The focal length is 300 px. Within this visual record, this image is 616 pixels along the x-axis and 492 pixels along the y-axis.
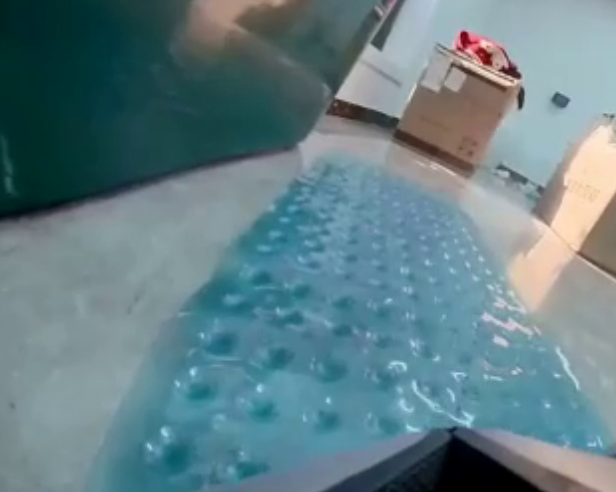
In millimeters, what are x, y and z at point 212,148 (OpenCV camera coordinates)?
(-150, -147, 494)

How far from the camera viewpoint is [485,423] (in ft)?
0.600

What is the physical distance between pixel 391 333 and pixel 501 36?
355.6 centimetres

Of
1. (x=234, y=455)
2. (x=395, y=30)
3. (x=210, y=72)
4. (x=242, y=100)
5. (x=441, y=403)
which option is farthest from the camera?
(x=395, y=30)

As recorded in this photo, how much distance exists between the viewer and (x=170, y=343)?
219mm

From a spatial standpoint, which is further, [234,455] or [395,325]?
[395,325]

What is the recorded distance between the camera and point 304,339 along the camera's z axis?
0.243m

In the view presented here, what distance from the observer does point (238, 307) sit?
261 millimetres

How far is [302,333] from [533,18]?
146.01 inches

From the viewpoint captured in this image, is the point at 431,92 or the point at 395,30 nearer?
the point at 431,92

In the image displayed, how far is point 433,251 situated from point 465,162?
3.801ft

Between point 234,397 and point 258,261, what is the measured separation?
0.153m

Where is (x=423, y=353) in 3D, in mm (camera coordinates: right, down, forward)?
(99, 98, 247)

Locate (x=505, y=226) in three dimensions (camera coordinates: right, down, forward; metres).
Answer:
(0.556, -0.075, 0.748)

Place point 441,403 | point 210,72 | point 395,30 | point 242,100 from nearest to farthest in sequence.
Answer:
point 441,403 < point 210,72 < point 242,100 < point 395,30

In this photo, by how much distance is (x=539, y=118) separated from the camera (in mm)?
2396

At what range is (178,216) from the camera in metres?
0.368

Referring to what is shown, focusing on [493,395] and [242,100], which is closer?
[493,395]

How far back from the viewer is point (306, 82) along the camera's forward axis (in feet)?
1.964

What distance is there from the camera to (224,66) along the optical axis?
1.306 ft

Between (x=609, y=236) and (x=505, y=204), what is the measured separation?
0.459 m

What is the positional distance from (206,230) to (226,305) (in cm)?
12.2

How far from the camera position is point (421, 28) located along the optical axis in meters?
1.733
